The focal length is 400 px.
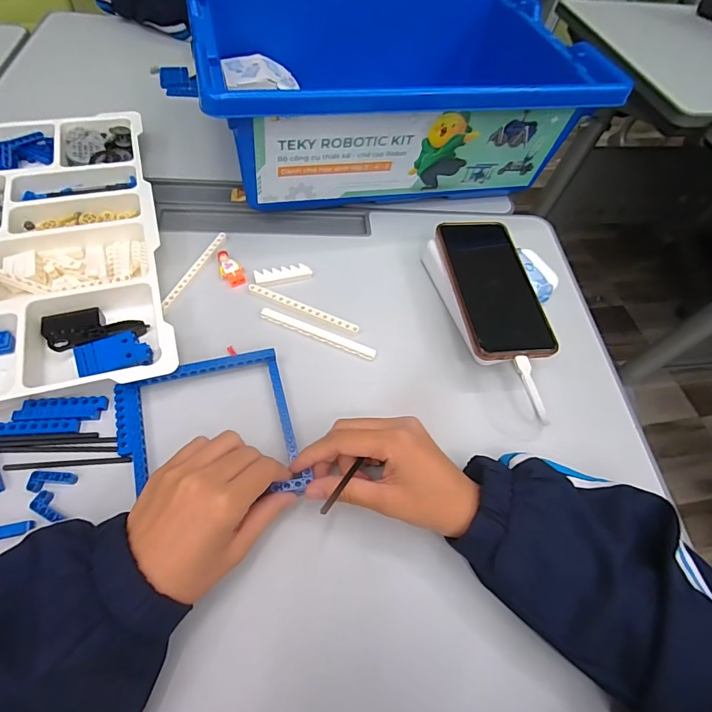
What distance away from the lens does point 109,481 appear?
0.29 meters

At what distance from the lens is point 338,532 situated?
300 mm

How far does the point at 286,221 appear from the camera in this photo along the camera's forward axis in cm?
47.5

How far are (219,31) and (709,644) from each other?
72.0cm

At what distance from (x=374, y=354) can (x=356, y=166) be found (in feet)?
0.66

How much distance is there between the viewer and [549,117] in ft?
1.46

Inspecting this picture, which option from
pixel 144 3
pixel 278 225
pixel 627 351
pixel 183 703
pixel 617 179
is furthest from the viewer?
pixel 617 179

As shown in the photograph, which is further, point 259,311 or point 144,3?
point 144,3

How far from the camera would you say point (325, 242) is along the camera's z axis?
17.97 inches

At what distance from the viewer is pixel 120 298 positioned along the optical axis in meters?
0.36

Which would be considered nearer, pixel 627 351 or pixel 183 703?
pixel 183 703

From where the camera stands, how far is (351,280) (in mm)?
426

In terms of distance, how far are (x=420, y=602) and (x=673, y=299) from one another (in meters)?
1.61

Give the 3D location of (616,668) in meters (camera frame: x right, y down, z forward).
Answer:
(0.159, 0.194, 0.254)

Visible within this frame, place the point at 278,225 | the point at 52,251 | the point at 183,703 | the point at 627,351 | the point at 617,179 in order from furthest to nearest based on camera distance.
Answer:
the point at 617,179, the point at 627,351, the point at 278,225, the point at 52,251, the point at 183,703

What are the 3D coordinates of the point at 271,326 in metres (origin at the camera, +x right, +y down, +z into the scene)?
(-0.084, -0.028, 0.386)

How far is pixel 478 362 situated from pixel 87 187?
46.3 centimetres

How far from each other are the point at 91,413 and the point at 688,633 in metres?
0.44

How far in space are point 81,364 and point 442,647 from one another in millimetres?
350

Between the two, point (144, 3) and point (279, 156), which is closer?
point (279, 156)

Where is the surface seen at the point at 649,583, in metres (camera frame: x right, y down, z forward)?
(0.186, 0.146, 0.267)

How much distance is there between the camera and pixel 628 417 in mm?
395

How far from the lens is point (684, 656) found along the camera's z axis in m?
0.25
